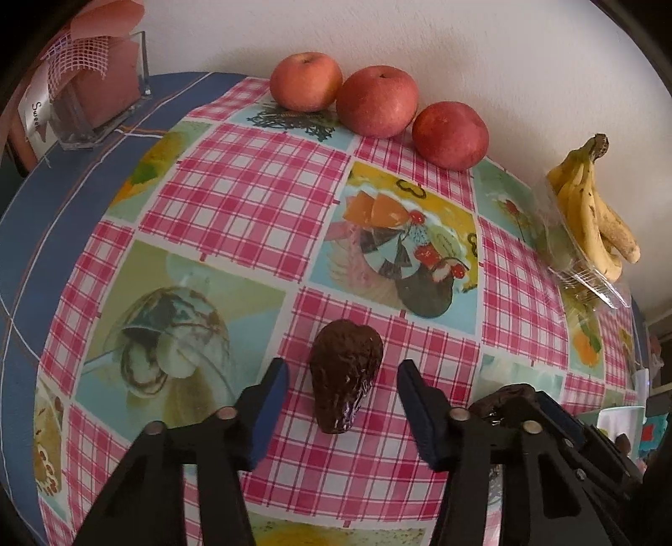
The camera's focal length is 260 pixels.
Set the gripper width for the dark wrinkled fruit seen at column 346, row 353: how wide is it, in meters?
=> Around 0.029 m across.
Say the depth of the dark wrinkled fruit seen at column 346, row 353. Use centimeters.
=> 10.7 cm or so.
